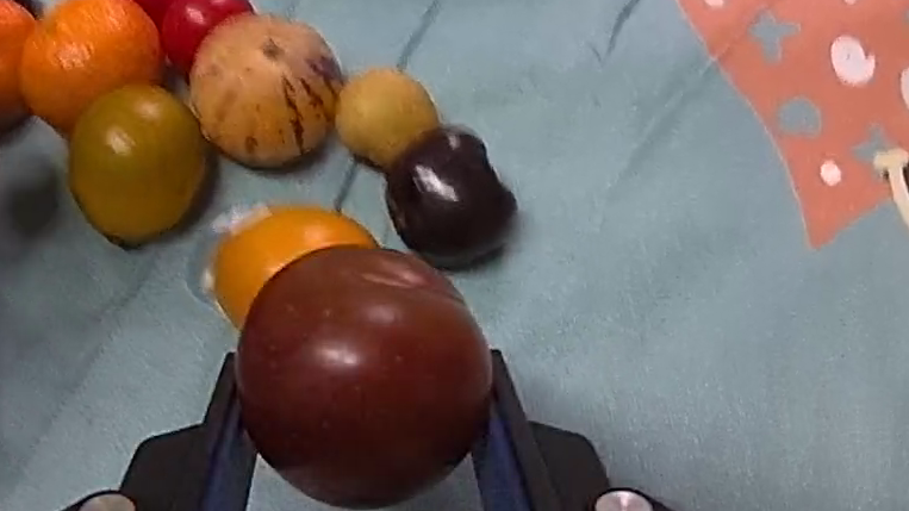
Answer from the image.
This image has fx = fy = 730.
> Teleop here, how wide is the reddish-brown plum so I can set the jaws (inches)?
1.4 inches.
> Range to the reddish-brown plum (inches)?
3.7 inches.
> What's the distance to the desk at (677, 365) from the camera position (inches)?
6.4 inches.
